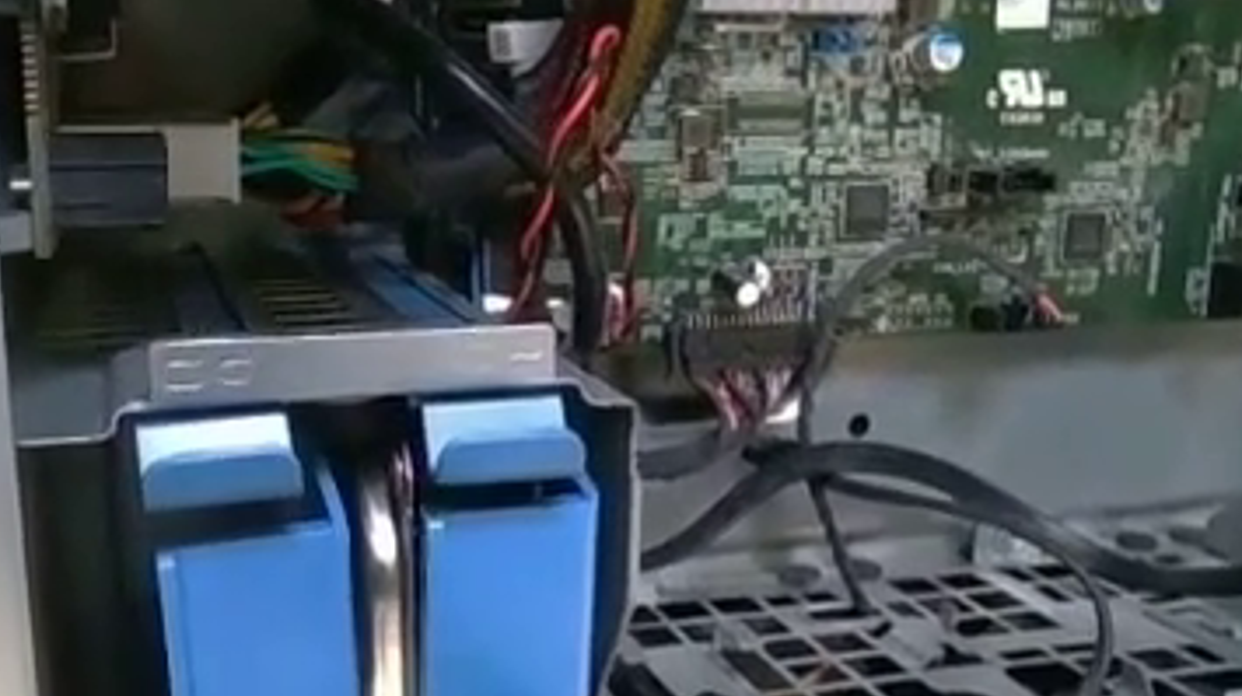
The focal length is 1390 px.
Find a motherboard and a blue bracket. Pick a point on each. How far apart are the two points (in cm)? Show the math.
Motherboard: pixel (1152, 110), depth: about 32.1 cm
Blue bracket: pixel (505, 494), depth: about 15.8 cm
Difference in the image plane: about 17.9 cm
Depth difference = 32.1 - 15.8 = 16.3 cm
Distance = sqrt(difference in the image plane^2 + depth difference^2) = sqrt(17.9^2 + 16.3^2) = 24.2 cm
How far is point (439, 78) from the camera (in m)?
0.204
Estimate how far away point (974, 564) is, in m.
0.349
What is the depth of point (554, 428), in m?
0.150
